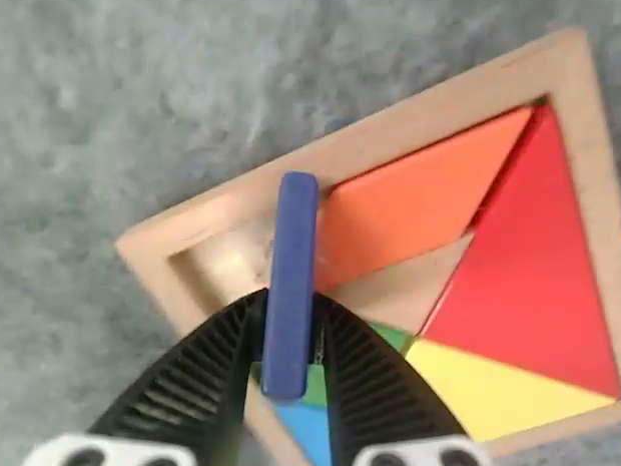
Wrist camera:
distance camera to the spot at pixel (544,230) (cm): 12
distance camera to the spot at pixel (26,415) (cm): 16
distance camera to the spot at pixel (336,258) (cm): 12
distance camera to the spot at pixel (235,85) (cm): 11
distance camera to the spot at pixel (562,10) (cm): 10
